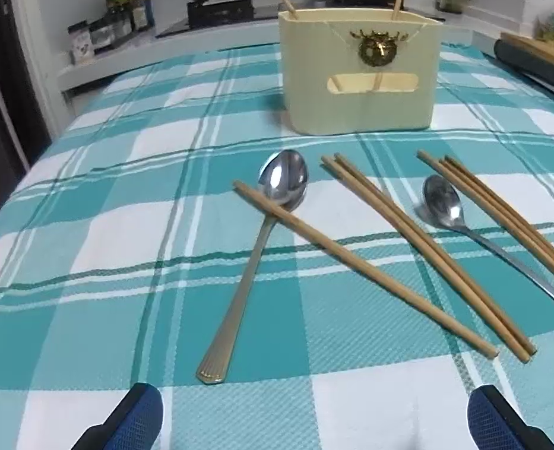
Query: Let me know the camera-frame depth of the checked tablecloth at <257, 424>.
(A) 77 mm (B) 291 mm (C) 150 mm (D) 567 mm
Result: (C)
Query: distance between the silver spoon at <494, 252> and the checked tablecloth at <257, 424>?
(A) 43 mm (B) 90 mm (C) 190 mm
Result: (C)
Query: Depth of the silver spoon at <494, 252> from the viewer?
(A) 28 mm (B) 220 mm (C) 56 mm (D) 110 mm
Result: (B)
